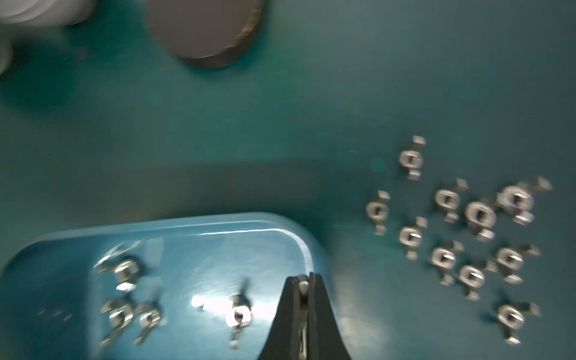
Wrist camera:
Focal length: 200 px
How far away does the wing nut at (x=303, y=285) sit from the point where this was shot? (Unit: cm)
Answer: 8.9 centimetres
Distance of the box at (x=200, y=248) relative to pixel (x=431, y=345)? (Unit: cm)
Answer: 22.6 centimetres
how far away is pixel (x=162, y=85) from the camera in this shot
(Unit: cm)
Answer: 22.6 centimetres
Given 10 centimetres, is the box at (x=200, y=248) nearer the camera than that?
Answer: no
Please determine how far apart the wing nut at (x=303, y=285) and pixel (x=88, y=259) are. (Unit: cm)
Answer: 22.8 centimetres
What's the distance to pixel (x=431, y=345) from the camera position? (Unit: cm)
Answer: 17.7 centimetres
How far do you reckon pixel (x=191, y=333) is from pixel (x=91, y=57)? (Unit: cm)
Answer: 30.7 centimetres
